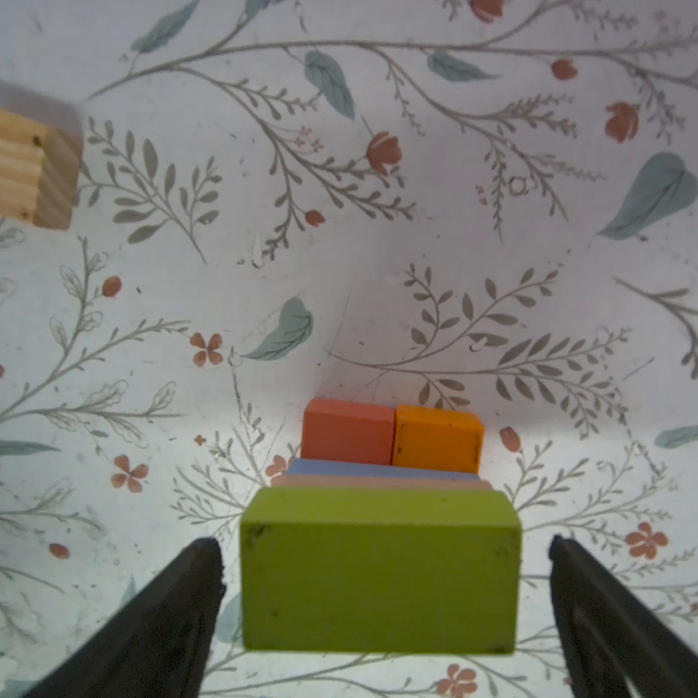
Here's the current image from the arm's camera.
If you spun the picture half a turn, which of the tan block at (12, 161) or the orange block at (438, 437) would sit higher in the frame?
The orange block.
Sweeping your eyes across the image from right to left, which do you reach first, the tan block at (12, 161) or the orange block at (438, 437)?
The orange block.
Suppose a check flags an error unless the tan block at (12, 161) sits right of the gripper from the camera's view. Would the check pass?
No.
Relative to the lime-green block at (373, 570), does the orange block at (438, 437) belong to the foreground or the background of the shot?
The background.
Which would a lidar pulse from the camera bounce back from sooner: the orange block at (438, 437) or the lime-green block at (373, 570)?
The lime-green block.
